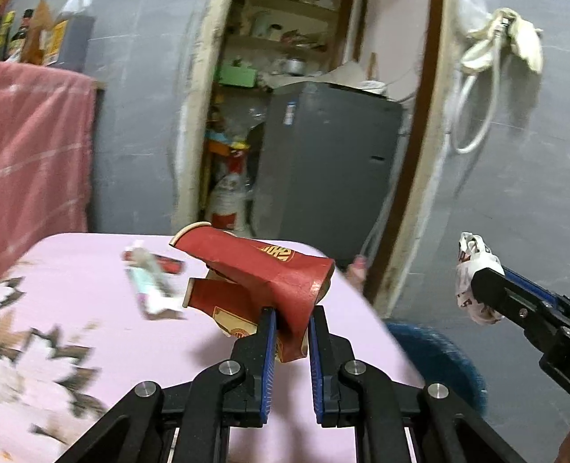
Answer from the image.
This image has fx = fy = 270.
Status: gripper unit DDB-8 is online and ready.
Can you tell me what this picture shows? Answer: A black gripper holds a crumpled red and tan wrapper above a table with a floral cover, with a grey refrigerator visible through a doorway behind it.
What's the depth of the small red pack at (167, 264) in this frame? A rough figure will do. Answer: 29 centimeters.
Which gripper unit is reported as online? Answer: The gripper unit reported as online is DDB-8.
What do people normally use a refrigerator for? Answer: It is used to keep food and drinks cold.
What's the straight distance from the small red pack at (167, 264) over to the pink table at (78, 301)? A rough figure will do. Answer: 12 centimeters.
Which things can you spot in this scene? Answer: I can see a table with a floral cover, some wrappers, black gripper fingers, a grey refrigerator, shelves, a blue tub and a pink cloth.
